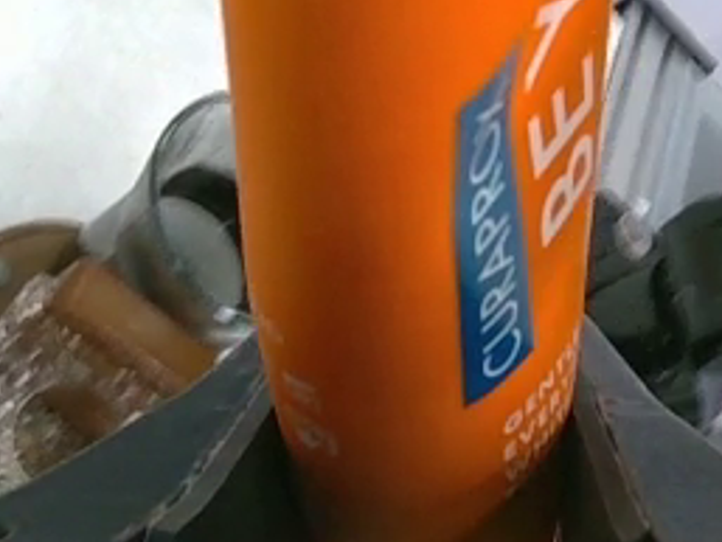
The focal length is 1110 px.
* **nearer item, the surface at (167, 113) vs the surface at (234, 234):** surface at (234, 234)
* **the surface at (324, 307) depth from viewpoint (m):** 0.083
* **depth to the surface at (220, 265) (m):** 0.422
* **distance from the surface at (316, 338) to the surface at (220, 265) (m):** 0.340
* **lens-to-surface at (321, 63) distance (m):** 0.070
* **depth at the surface at (442, 99) (m):** 0.071
